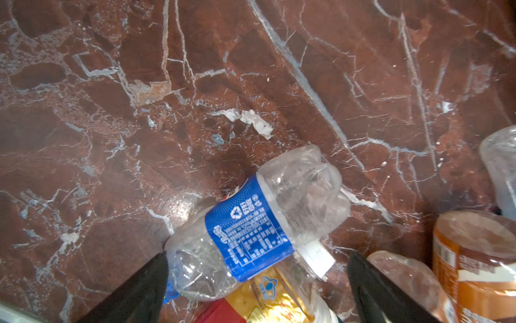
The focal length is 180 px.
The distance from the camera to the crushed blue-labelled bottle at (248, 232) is 11.1 cm.
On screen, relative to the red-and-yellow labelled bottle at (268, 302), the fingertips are higher.
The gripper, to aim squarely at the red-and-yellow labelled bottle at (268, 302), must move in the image down.
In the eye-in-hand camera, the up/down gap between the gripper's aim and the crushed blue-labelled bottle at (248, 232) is 0.1 cm up.
